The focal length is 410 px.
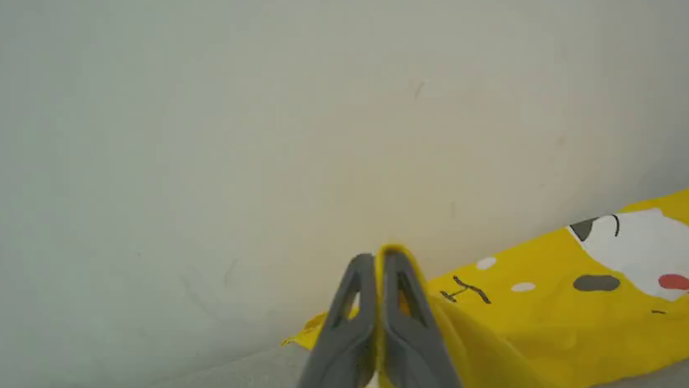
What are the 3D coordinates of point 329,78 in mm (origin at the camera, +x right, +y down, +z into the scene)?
(-10, -85, 307)

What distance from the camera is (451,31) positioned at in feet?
1.00

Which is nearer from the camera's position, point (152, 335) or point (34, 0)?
point (34, 0)

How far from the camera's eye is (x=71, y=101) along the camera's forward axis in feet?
0.94

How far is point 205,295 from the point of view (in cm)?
38.5

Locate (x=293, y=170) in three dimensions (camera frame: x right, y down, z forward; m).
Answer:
(-0.041, -0.019, 0.340)

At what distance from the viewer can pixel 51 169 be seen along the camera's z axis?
30.8 cm

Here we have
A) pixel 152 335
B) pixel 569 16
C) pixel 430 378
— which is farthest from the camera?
pixel 152 335

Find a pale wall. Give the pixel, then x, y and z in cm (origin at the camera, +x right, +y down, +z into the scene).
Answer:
(196,83), at (-10.1, -7.5, 29.4)

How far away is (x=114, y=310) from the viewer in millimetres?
375

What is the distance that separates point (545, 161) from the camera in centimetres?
38.4

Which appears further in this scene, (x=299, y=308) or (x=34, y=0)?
(x=299, y=308)

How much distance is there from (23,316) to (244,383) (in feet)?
0.68

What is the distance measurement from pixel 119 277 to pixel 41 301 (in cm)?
6.5

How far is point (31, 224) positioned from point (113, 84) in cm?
13.4

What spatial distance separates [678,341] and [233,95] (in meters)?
0.33

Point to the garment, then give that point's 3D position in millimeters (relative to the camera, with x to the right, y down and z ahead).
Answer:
(611, 308), at (185, 80, 261)

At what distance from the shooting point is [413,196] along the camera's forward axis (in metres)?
0.37

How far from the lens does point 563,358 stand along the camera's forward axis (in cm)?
22.9
